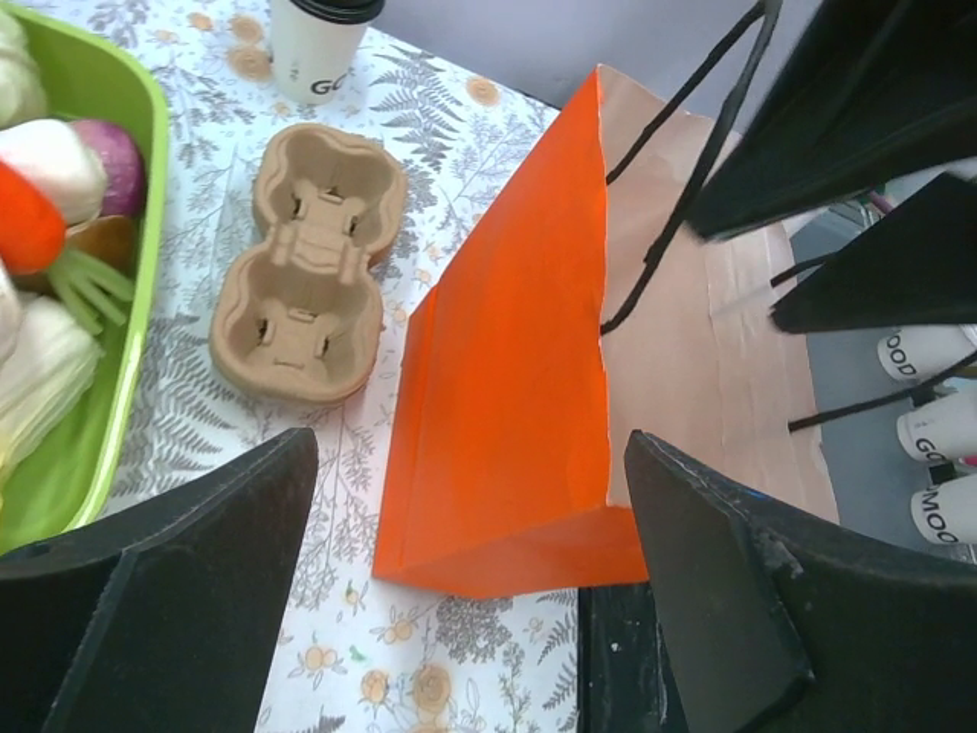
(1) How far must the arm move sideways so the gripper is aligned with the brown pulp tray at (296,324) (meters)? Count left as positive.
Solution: +0.130
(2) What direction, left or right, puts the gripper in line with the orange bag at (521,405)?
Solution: right
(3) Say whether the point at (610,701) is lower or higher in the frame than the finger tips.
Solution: lower
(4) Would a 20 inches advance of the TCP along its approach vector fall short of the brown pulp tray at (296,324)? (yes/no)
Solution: no
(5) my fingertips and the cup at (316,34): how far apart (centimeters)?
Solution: 43.8
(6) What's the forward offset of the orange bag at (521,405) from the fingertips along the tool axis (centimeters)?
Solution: 7.5
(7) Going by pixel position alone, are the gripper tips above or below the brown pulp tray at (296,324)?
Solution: below
